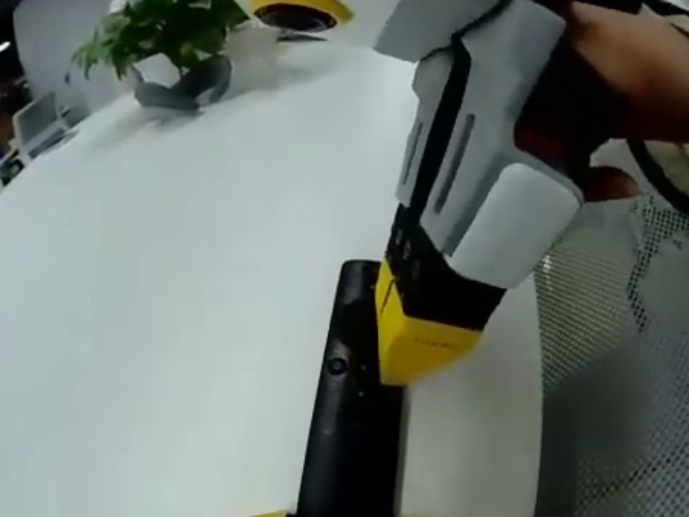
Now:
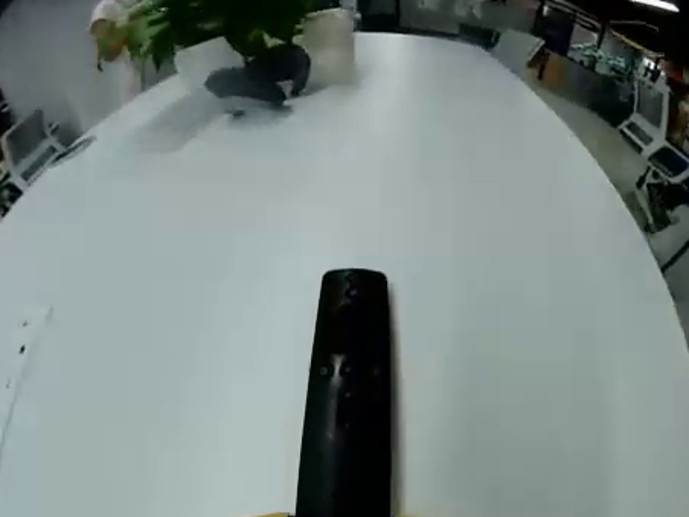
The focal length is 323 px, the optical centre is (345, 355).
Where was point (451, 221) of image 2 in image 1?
[227, 195]
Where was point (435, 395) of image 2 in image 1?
[123, 328]
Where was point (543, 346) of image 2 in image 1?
[235, 295]
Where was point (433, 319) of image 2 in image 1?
[153, 273]
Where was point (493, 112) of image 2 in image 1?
[387, 101]
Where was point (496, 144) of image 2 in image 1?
[352, 125]
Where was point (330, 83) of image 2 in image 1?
[249, 88]
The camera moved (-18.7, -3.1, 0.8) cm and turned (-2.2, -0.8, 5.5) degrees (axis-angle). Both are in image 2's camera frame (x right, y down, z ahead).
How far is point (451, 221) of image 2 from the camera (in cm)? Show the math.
Match in image 1: (227, 195)
Lens distortion: too large to triangulate
Depth by eye ≈ 21.8 cm
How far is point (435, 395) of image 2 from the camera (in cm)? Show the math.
Match in image 1: (123, 328)
Lens distortion: too large to triangulate
Depth by eye ≈ 16.2 cm
